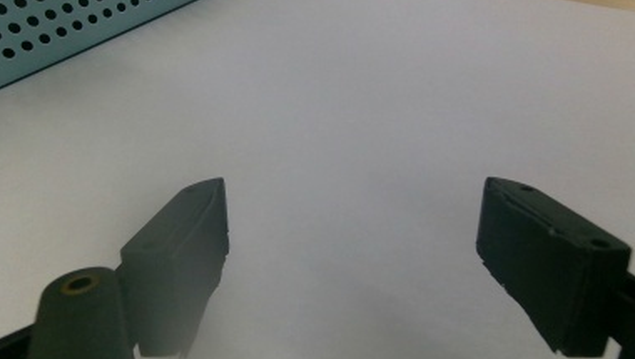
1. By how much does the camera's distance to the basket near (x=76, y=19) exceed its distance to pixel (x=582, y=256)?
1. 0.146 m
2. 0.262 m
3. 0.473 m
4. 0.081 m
2
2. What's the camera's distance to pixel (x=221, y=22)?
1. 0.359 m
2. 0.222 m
1
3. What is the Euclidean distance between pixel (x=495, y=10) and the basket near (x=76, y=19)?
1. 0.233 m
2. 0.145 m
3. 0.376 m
3
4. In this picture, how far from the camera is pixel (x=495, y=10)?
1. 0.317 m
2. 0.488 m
1
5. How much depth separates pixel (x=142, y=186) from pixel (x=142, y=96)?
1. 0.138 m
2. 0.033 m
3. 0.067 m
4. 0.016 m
3
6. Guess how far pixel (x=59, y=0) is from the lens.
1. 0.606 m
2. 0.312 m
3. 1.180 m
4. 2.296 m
2
